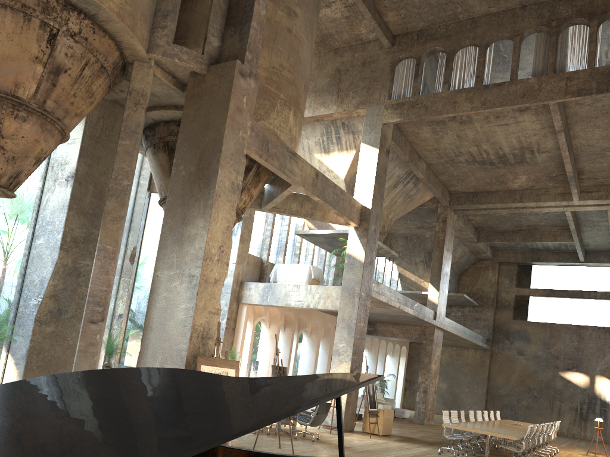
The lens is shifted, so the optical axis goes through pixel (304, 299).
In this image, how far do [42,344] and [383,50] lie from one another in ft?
40.4

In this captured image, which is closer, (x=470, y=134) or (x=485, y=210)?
(x=470, y=134)

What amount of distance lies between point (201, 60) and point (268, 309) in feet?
35.4

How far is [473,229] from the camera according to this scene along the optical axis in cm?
2507

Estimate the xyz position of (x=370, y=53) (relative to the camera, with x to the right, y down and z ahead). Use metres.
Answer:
(1.96, -7.39, 15.74)

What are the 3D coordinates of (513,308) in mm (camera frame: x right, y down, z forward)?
(11275, 505, 28352)

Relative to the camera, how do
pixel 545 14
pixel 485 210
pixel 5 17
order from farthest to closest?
pixel 485 210
pixel 545 14
pixel 5 17

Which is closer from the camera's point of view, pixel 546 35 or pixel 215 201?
pixel 215 201

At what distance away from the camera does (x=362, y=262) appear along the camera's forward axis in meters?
14.6

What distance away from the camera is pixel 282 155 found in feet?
37.5

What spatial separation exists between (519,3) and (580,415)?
782 inches

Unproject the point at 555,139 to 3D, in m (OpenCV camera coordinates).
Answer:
(7.53, -4.80, 15.74)

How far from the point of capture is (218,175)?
27.9 ft

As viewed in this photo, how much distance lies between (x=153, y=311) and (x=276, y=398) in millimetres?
7426

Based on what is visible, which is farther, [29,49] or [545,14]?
[545,14]

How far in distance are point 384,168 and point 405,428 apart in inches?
343

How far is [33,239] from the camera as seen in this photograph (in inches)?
415

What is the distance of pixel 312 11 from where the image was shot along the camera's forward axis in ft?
40.6

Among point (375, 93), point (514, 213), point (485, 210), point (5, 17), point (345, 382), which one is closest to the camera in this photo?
point (345, 382)

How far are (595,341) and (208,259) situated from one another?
2397cm

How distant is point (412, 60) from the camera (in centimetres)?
1532

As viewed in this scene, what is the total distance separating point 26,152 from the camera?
8233 mm

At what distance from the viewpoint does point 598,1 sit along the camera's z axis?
12.6 meters
